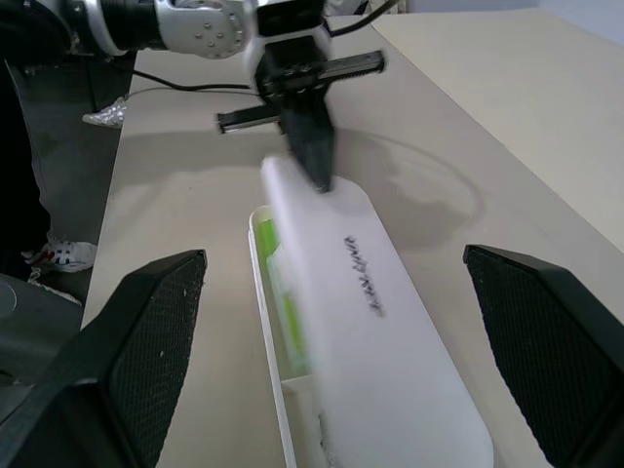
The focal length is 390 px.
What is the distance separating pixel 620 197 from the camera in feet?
1.06

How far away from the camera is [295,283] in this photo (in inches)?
7.87

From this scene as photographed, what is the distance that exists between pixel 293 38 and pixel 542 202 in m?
0.24

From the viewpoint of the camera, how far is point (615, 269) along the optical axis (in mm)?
265

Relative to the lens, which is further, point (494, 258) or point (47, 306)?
point (47, 306)

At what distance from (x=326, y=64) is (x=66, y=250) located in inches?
46.42

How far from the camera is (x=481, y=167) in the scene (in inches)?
14.02

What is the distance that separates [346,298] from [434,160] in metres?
0.22

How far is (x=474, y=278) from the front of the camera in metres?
0.10

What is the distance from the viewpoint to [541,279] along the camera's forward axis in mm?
73

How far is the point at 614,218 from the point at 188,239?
1.094 ft

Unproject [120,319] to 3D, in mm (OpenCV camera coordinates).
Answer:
(-31, 14, 64)

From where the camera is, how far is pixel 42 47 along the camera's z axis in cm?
29.9

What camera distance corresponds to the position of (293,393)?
195 millimetres

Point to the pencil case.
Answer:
(375, 379)

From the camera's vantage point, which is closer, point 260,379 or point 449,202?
point 260,379

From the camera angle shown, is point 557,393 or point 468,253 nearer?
point 557,393

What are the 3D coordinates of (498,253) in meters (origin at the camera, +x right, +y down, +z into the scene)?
(0.045, 0.005, 0.089)
